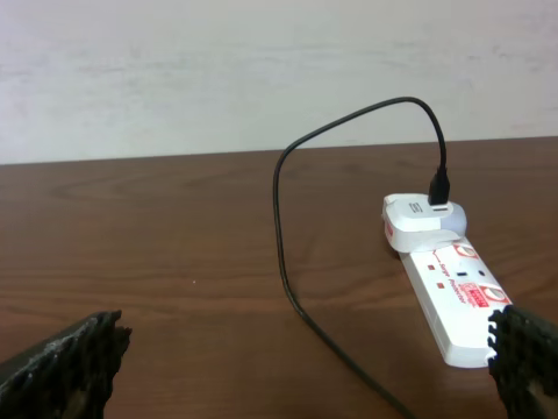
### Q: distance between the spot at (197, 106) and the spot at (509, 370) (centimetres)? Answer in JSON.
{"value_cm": 56.3}

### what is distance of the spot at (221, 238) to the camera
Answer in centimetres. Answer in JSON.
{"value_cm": 41.8}

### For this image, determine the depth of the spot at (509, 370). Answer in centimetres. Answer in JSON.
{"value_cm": 8.0}

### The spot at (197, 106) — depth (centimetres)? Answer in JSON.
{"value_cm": 58.0}

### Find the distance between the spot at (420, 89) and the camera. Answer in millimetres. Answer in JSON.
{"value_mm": 557}

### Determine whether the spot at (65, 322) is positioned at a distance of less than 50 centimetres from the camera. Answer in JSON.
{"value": true}

